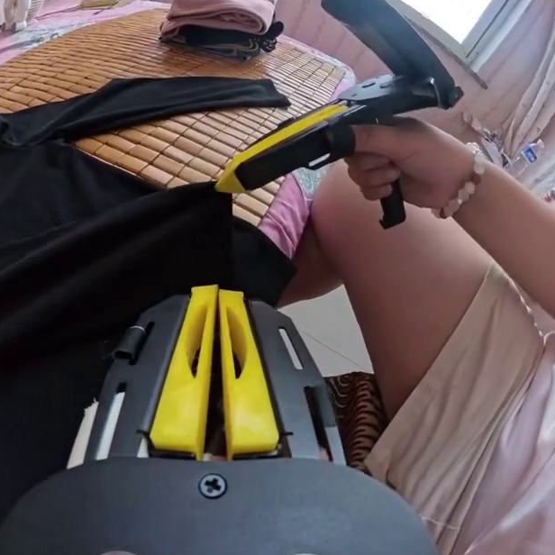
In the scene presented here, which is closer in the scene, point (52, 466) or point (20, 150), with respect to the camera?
point (52, 466)

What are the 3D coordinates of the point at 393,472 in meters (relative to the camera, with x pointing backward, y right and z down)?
(-0.234, 0.149, 0.222)

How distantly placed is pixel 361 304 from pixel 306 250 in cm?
14.2

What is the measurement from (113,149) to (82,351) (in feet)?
0.963

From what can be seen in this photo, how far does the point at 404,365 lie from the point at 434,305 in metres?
0.078

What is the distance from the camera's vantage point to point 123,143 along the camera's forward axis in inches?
12.05

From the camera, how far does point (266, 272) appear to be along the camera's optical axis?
0.317 meters

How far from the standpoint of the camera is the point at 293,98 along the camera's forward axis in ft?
1.787

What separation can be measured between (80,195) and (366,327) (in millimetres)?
425

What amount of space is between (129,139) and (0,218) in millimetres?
224

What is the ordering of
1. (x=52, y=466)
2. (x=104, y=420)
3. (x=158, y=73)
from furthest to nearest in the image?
(x=158, y=73) > (x=52, y=466) > (x=104, y=420)

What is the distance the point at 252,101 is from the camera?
1.488ft

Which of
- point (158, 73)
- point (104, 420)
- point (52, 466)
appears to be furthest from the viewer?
point (158, 73)

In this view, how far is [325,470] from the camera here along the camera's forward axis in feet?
0.163

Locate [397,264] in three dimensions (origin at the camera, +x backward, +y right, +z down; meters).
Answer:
(-0.309, 0.153, -0.017)

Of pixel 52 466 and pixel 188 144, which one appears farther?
pixel 188 144

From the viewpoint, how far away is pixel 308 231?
17.17 inches

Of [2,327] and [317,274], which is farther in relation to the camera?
[317,274]

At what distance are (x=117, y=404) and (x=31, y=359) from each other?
0.714 feet

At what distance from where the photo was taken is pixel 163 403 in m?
0.062

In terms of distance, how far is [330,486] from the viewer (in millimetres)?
46

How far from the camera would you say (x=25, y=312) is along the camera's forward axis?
0.158m

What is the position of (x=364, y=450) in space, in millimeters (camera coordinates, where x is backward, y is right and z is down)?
(-280, 124, 220)
